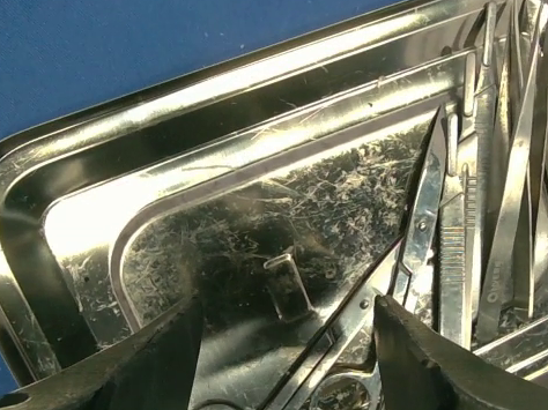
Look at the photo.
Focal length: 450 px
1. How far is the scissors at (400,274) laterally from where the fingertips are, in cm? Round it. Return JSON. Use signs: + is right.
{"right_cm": 4}
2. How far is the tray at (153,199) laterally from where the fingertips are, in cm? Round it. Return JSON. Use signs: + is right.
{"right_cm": -5}
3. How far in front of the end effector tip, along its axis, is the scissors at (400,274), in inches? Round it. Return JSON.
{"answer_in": 1}
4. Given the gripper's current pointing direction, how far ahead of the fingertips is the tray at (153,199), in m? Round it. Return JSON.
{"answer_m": 0.03}
